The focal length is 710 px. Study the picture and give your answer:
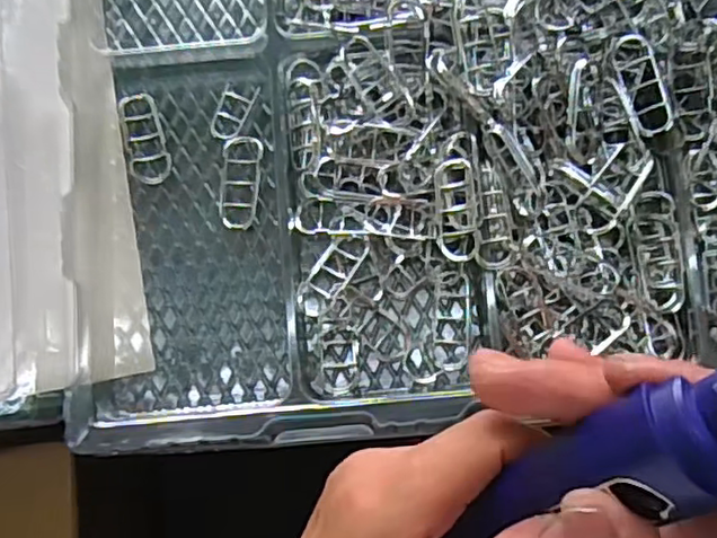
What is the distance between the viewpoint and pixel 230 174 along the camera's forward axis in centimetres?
40.4

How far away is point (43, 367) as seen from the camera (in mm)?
385

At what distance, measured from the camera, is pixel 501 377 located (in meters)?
0.203

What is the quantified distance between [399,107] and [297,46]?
0.072 metres

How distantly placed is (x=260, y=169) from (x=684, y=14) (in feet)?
0.799

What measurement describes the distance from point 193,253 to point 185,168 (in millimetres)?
50

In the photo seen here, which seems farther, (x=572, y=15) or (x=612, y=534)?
(x=572, y=15)

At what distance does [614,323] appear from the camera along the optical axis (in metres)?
0.362

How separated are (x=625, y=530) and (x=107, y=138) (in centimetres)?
34.3

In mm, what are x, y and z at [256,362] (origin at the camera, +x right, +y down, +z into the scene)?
(-55, 51, 387)

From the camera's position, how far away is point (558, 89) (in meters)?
0.373

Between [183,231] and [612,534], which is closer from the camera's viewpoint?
[612,534]

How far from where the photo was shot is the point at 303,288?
378mm

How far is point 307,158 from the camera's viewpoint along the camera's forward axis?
39.7 centimetres

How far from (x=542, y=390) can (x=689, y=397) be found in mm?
39

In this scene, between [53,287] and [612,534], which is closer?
[612,534]

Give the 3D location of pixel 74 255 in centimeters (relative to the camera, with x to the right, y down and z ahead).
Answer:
(-15.5, -0.7, 39.1)

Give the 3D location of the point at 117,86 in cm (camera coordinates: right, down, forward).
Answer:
(-14.1, -10.7, 42.3)

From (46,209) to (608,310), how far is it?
1.035 ft

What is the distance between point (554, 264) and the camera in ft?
1.229

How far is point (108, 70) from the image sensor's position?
1.383 ft
